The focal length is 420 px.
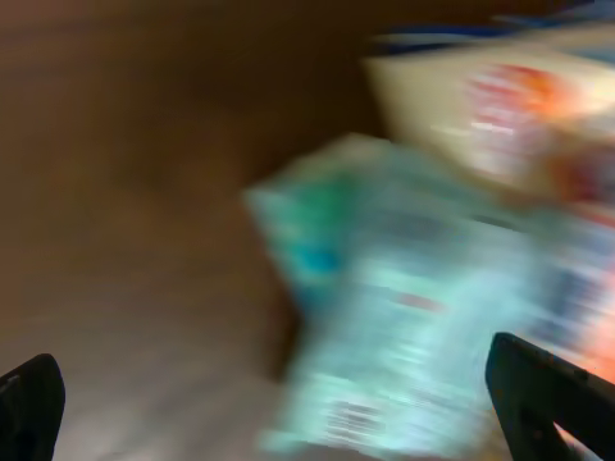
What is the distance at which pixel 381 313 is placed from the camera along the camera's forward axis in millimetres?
157

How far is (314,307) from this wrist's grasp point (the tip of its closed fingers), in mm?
81

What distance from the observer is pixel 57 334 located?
17.1 centimetres

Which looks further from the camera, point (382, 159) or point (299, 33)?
point (299, 33)

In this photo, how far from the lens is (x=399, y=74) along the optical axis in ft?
0.605

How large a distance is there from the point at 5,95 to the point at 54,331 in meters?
0.104

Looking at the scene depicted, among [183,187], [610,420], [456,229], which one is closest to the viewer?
[610,420]

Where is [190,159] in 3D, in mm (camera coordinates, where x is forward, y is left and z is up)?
(182, 53, 32)

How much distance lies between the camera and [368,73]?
7.86 inches

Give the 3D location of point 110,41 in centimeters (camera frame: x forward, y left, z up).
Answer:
(17.3, 8.6, 8.3)

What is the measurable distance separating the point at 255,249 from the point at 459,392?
10.1cm

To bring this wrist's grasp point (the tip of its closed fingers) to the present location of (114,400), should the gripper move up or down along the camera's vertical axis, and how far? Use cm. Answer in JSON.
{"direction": "down", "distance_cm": 4.2}

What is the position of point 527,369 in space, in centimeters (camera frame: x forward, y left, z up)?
(8.2, -4.1, -2.6)

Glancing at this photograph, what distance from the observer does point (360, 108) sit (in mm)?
199

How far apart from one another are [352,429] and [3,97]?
0.655 ft

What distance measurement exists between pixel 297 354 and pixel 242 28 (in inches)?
5.98

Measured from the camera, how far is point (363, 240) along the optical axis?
0.161 metres

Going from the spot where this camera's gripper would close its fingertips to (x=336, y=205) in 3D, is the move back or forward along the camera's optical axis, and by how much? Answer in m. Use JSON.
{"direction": "forward", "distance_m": 0.075}

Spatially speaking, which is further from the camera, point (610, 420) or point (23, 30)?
point (23, 30)

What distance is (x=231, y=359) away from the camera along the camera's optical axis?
0.619 ft

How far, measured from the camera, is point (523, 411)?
0.276ft

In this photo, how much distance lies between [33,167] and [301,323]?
0.453 ft

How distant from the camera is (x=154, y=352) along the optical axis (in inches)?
7.12

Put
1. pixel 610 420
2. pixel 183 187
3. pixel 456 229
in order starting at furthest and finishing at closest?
pixel 183 187 → pixel 456 229 → pixel 610 420

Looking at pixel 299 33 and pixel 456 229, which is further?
pixel 299 33

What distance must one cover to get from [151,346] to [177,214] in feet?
0.199

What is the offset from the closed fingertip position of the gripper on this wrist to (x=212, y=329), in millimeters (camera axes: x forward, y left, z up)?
(92, 33, -11)
